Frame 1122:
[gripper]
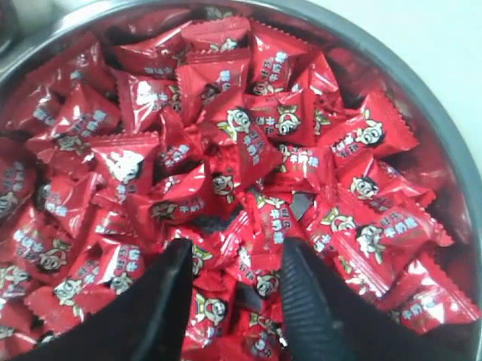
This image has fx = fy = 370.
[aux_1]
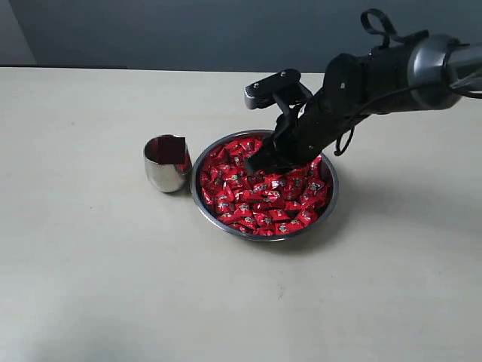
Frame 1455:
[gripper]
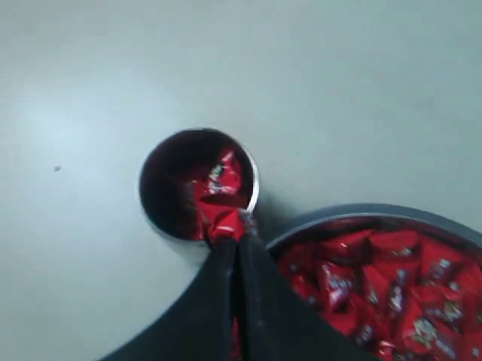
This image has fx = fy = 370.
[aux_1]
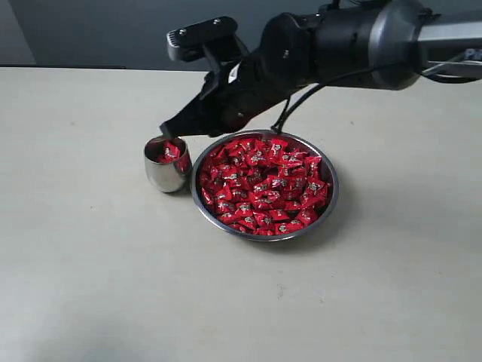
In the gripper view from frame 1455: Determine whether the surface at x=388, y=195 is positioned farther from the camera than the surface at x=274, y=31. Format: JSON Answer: {"result": false}
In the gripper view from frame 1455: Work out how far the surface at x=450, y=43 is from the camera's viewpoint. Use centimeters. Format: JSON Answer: {"result_cm": 31.1}
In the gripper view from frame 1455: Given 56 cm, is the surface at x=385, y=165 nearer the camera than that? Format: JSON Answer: {"result": true}
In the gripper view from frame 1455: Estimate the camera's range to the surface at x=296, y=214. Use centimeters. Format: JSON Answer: {"result_cm": 26.8}
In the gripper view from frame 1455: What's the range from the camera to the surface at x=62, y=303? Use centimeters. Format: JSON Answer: {"result_cm": 25.6}
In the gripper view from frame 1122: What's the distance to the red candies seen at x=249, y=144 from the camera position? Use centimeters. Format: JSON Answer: {"result_cm": 15.8}
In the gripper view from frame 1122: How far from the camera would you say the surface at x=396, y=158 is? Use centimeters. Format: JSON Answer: {"result_cm": 17.5}
